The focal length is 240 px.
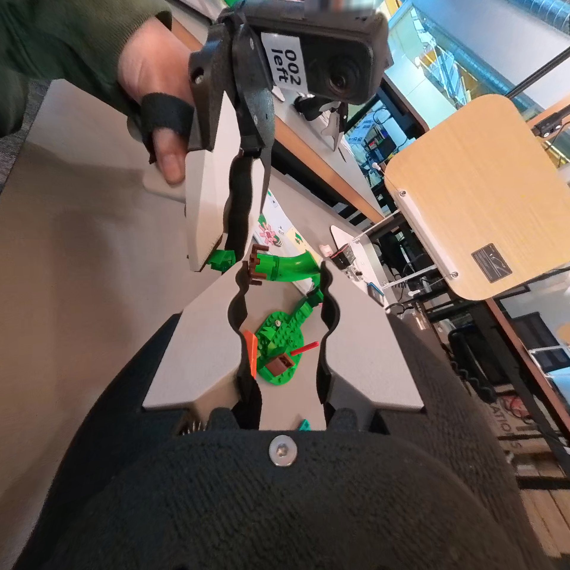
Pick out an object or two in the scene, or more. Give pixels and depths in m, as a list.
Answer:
- brown toothed collar (254,269): 0.135 m
- instruction booklet (271,231): 0.376 m
- curved green tube (290,268): 0.141 m

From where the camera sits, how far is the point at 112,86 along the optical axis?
0.506ft

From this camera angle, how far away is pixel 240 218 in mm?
173

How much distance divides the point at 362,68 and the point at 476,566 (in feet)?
0.68

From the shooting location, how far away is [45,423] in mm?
129

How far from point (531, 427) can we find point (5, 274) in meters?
4.29

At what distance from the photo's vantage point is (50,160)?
0.19m

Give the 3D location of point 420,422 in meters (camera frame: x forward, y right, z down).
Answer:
(0.059, 0.033, 0.034)

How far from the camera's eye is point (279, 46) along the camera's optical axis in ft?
0.52

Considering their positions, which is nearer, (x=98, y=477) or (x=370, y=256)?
(x=98, y=477)

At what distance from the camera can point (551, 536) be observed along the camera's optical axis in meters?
2.46

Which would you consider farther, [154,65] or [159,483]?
[154,65]

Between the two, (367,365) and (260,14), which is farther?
(260,14)

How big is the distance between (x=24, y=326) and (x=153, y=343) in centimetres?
12.4

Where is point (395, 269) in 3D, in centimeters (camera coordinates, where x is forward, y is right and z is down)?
(237.7, 110.2, -15.5)

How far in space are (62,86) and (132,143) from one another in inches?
2.67

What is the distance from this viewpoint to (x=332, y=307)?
0.10 m

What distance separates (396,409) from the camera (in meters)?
0.06
